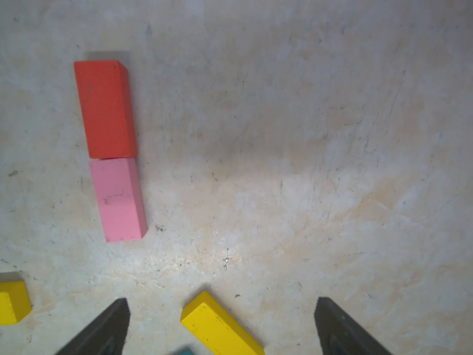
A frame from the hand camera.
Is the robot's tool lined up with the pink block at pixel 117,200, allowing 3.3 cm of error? no
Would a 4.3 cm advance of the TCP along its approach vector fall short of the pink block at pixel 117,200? yes
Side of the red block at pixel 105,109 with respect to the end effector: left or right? left
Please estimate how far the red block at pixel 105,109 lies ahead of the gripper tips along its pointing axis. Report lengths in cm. approx. 7.9 cm
